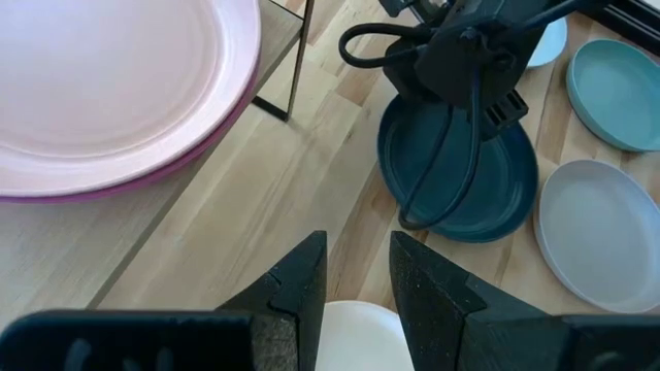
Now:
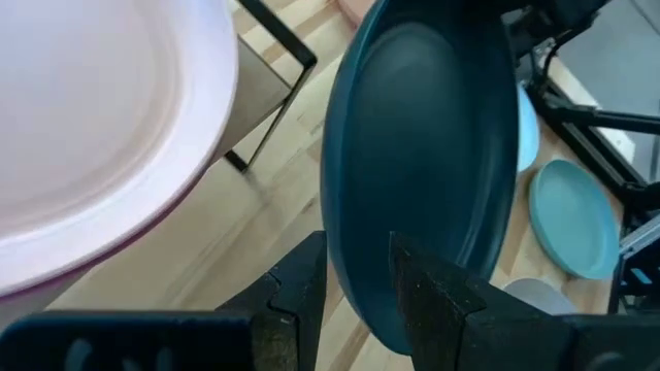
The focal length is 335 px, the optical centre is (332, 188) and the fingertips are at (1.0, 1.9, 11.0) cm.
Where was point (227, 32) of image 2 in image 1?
out of view
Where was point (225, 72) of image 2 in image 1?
[249, 18]
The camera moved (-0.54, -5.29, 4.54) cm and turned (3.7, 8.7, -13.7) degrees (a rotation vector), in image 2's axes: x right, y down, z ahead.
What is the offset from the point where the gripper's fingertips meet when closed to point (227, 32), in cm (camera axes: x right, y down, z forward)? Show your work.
Same point in image 1: out of view, so can't triangulate
Depth ≈ 15.3 cm
Right of the camera = (x - centre x) × depth / focal length = (227 - 332) × 15.3 / 335 = -4.8 cm
Down from the camera = (y - centre y) × depth / focal length = (32 - 188) × 15.3 / 335 = -7.1 cm
From the fingertips = (right, down, depth) - fingertips = (-4.8, -7.1, 15.3) - (1.0, 1.9, 11.0) = (-5.8, -9.0, 4.3) cm
Is that point where the fingertips would close? no
